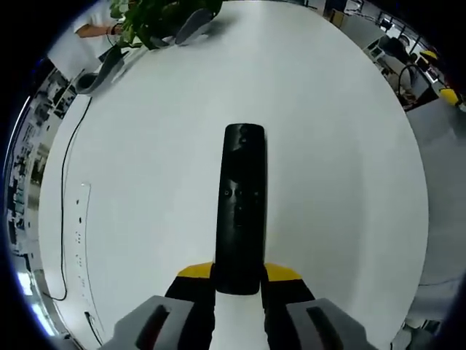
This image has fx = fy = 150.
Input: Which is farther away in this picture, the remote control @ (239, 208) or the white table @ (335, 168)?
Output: the white table
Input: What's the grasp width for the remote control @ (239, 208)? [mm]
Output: 37 millimeters
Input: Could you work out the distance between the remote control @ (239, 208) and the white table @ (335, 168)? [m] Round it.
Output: 0.11 meters
